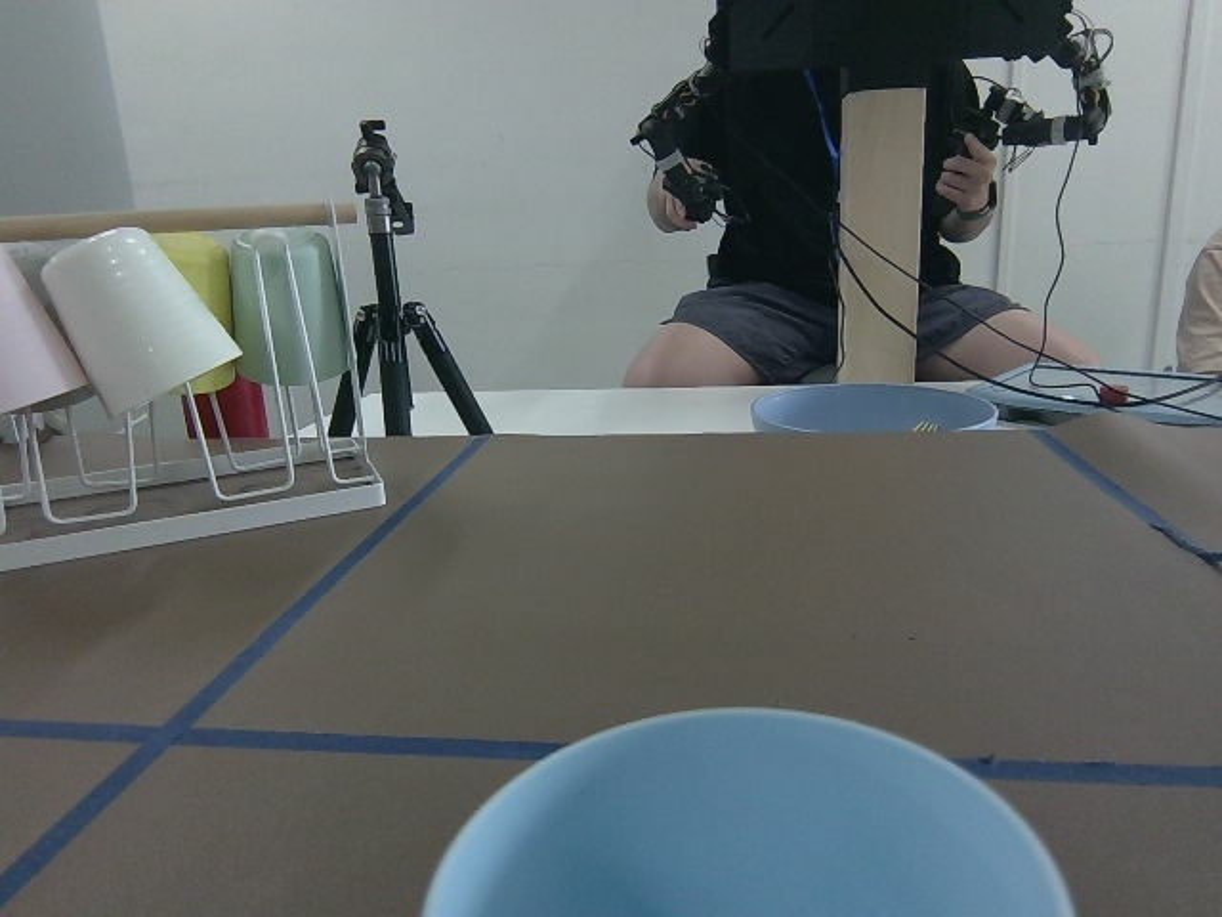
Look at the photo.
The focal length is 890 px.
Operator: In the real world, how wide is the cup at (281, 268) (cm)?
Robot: It's about 6.1 cm across.
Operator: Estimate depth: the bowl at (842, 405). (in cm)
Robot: The depth is 81.0 cm.
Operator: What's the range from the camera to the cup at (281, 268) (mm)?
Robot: About 519 mm.
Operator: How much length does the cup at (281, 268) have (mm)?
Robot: Somewhere around 92 mm.
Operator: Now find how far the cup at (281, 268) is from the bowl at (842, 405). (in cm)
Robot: I get 50.1 cm.
